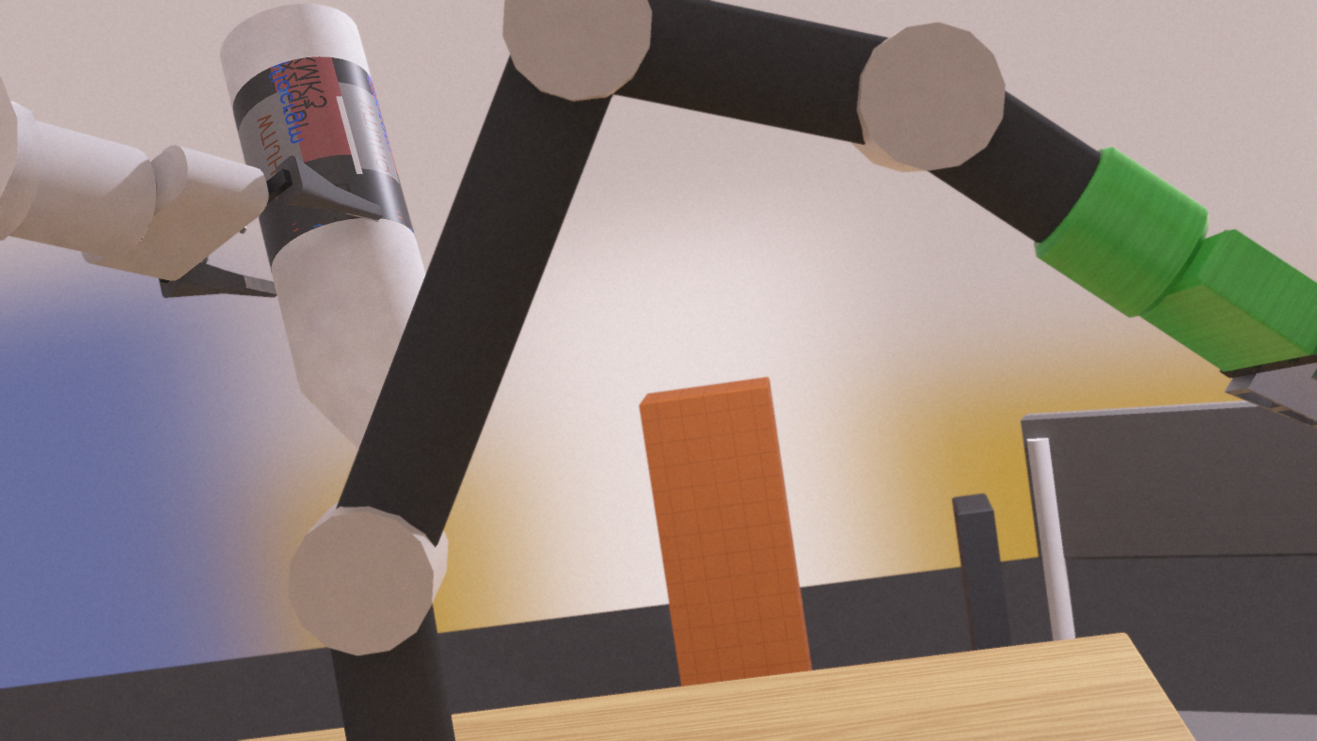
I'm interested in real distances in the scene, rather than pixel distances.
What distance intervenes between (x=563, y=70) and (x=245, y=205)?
0.37 m

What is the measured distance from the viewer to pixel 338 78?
3.612 ft

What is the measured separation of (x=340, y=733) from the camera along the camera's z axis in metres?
1.07

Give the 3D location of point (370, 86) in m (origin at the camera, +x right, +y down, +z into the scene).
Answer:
(-0.178, -0.175, 1.125)

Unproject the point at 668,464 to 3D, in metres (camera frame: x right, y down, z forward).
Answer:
(0.021, 0.197, 3.832)

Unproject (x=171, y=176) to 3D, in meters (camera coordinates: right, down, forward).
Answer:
(-0.254, -0.101, 0.950)

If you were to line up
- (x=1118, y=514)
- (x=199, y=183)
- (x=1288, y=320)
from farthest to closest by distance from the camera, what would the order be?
(x=1118, y=514) → (x=199, y=183) → (x=1288, y=320)

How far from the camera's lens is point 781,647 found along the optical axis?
3.86 meters

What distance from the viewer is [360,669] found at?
698 mm

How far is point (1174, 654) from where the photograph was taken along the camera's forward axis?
4.08 meters

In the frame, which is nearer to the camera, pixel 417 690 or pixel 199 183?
pixel 417 690

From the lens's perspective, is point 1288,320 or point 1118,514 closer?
point 1288,320

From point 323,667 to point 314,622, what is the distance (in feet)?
15.14

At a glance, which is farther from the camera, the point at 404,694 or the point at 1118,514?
the point at 1118,514

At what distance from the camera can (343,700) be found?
0.71 metres

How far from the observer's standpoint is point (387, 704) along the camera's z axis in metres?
0.70

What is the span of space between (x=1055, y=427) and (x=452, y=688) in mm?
2734

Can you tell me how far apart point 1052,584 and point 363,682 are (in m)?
1.75

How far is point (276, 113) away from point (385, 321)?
0.15 m

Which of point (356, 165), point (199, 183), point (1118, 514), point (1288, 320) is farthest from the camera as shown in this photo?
point (1118, 514)

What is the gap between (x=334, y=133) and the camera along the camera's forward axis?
108.0 cm

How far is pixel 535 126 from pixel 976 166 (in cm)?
16.9

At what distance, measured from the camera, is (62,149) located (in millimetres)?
910
